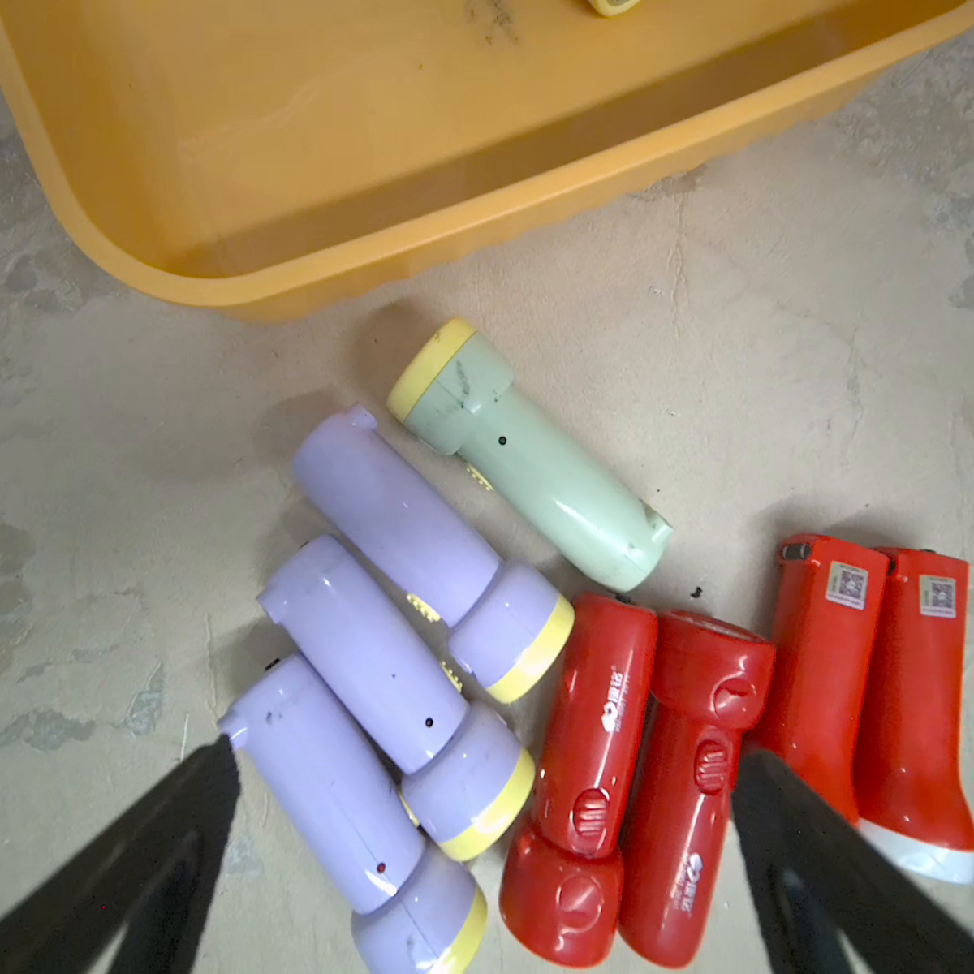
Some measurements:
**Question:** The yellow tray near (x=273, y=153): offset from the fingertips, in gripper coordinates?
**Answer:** Left by 93 millimeters, up by 97 millimeters, forward by 205 millimeters

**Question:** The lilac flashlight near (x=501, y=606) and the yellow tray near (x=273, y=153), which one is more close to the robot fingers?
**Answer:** The lilac flashlight

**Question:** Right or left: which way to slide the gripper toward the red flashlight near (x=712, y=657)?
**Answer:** Right

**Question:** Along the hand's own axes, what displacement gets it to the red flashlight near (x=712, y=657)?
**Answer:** Right by 82 millimeters, down by 61 millimeters, forward by 89 millimeters

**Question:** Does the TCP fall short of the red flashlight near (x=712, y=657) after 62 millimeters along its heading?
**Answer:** Yes

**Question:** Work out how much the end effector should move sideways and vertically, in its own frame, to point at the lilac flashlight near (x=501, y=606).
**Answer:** Right by 3 millimeters, down by 43 millimeters

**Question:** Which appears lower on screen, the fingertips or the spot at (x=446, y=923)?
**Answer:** The spot at (x=446, y=923)

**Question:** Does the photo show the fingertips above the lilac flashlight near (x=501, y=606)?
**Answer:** No

